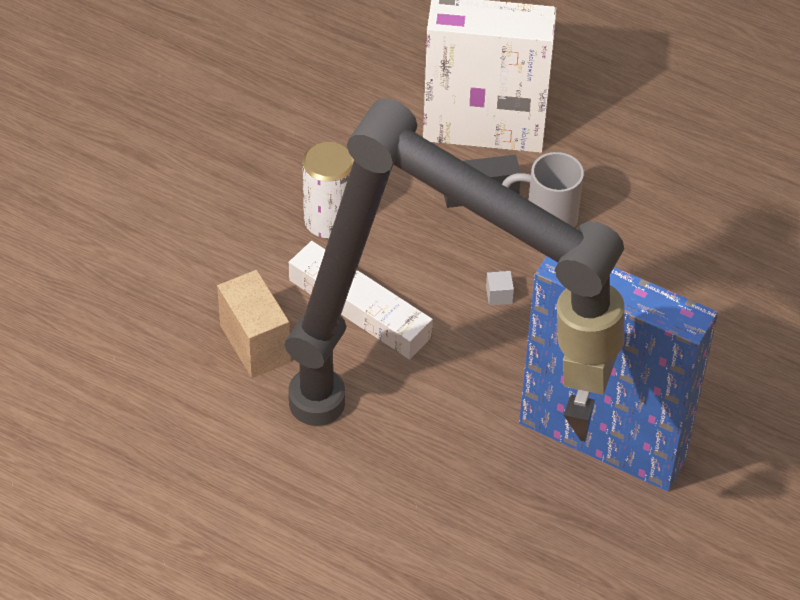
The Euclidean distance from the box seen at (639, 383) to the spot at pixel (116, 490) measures 0.63 meters.
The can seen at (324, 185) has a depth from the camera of 2.80 meters.
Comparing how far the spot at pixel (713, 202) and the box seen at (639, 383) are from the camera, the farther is the spot at pixel (713, 202).
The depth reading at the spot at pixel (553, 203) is 2.84 meters.
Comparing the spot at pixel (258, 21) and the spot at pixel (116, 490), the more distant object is the spot at pixel (258, 21).
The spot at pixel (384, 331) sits 2.76 meters from the camera.
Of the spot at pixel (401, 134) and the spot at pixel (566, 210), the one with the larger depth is the spot at pixel (566, 210).
